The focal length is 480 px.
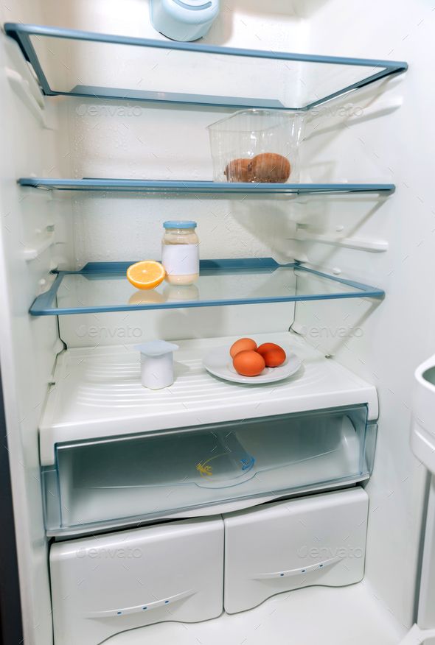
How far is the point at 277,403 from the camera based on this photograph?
1.17m

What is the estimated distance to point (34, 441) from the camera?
3.22 ft

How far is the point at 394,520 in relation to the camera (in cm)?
118

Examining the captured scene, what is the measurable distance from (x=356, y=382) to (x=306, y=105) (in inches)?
35.0

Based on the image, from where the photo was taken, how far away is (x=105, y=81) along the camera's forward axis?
1.37 meters

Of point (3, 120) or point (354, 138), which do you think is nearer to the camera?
point (3, 120)

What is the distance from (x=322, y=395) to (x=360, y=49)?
879mm

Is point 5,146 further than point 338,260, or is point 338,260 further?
point 338,260

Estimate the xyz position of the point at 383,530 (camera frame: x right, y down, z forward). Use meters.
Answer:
(0.42, 0.53, 1.22)

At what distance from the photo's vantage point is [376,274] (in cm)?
122

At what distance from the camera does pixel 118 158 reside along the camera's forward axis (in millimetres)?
1426

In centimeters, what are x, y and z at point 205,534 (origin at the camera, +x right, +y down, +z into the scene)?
(-3, 51, 114)

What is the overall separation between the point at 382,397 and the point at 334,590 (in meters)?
0.54

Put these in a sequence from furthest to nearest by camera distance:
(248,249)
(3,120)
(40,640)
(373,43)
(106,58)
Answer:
(248,249) → (106,58) → (373,43) → (40,640) → (3,120)

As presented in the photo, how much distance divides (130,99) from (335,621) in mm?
1491

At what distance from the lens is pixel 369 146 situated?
1207 millimetres

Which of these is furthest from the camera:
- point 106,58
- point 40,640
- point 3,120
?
point 106,58

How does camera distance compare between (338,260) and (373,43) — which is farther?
(338,260)

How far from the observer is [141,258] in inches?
59.5

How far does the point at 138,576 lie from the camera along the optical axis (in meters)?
1.11

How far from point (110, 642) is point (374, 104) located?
1433 millimetres

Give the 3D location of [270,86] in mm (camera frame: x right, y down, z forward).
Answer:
(167, -747, 1516)

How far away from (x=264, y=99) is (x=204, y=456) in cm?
110
